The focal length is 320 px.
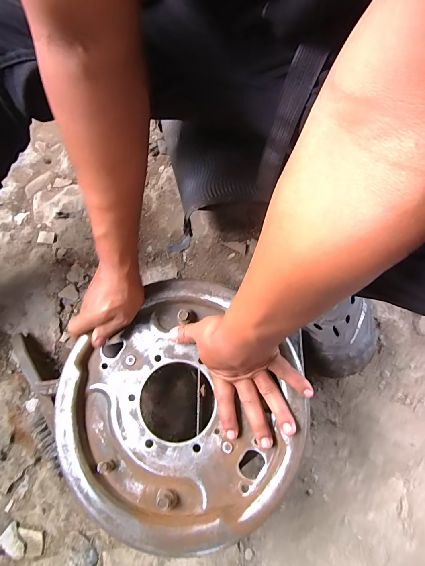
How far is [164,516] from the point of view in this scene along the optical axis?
351mm

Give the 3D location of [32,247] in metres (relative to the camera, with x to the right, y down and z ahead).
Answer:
(-0.323, -0.063, 0.578)

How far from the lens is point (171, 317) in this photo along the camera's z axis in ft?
1.38

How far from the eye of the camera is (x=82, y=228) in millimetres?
579

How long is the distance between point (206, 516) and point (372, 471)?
0.811ft

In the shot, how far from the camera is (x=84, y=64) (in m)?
0.26

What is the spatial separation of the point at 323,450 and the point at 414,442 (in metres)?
0.12

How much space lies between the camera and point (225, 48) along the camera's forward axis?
31.4 centimetres

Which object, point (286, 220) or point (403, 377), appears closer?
point (286, 220)

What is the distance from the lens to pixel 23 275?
0.55 meters

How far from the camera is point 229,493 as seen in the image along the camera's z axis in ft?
1.15

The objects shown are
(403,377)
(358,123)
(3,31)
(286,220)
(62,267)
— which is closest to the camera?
(358,123)

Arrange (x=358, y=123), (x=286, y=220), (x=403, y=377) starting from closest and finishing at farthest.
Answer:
(x=358, y=123)
(x=286, y=220)
(x=403, y=377)

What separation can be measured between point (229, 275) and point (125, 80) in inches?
13.20

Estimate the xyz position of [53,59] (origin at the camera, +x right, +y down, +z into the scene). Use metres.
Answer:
(-0.125, -0.176, 0.253)

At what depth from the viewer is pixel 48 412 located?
45.8cm

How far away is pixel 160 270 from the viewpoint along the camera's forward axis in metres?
0.55

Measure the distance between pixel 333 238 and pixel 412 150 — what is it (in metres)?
0.05

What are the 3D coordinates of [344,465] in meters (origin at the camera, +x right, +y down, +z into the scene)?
(0.182, 0.253, 0.446)

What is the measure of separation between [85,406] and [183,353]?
13.9 cm

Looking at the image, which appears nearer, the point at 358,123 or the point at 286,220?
the point at 358,123

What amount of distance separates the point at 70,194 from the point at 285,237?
0.54 meters

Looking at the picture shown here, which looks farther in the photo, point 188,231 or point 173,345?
point 188,231
